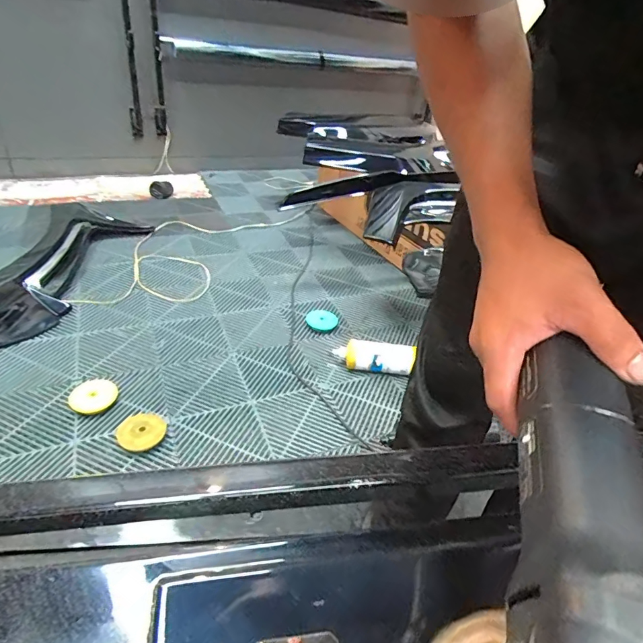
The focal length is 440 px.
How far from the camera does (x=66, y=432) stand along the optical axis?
95.5 cm

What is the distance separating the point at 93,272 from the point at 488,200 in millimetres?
1423

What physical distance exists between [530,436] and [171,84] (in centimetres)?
206.6

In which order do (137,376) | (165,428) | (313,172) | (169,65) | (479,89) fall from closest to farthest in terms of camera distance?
(479,89)
(165,428)
(137,376)
(169,65)
(313,172)

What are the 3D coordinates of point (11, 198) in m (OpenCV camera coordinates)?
(-1.521, -0.602, 2.137)

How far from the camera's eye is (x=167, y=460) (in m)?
0.920

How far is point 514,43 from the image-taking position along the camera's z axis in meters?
0.324

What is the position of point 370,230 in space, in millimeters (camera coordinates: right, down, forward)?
(152, -285, 1362)

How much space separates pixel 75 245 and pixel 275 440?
989 mm

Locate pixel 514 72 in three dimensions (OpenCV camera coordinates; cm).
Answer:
(14.3, -18.5, 32.3)

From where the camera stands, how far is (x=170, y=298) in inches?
54.16

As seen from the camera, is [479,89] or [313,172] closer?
[479,89]

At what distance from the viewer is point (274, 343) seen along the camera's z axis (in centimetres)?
125.2

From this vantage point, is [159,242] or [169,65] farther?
[169,65]

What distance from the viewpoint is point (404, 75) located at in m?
2.451

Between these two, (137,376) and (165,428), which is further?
(137,376)

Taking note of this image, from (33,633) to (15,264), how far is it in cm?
139.7

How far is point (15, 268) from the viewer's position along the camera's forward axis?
4.439 ft

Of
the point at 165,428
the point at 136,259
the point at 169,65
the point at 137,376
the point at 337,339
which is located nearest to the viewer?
the point at 165,428

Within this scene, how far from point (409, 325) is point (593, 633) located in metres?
1.228

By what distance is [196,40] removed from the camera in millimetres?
1714

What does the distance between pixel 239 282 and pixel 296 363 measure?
43.2 cm

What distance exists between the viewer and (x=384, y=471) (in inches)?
13.99
